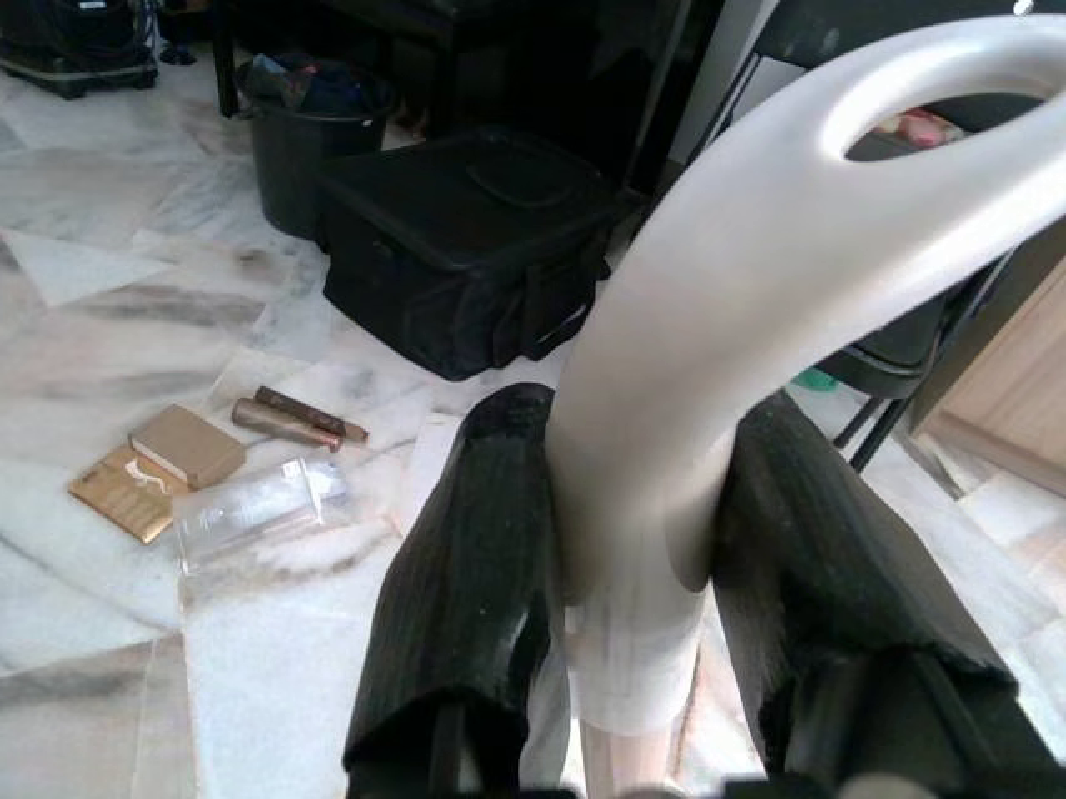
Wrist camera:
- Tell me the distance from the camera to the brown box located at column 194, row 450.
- Close to 86.1 cm.
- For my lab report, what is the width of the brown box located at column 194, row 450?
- The brown box located at column 194, row 450: about 8.0 cm.
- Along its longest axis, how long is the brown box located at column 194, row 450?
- It measures roughly 12.7 cm.
